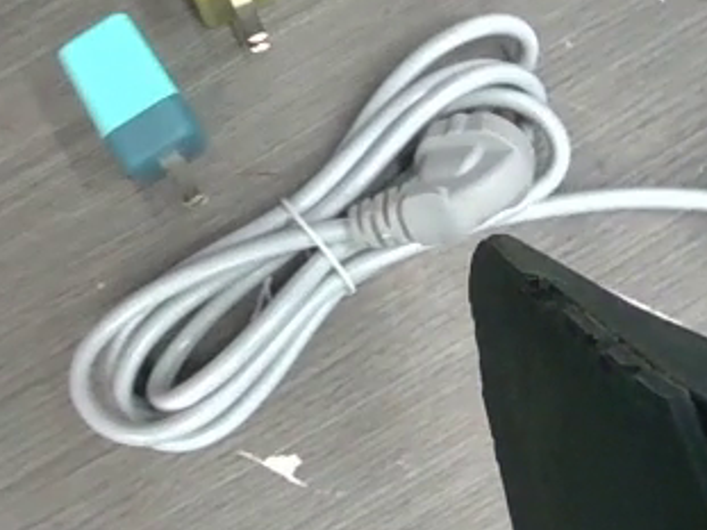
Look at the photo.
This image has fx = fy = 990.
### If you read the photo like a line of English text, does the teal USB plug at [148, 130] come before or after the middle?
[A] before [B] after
[A]

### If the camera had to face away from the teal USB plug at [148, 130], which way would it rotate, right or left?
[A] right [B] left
[A]

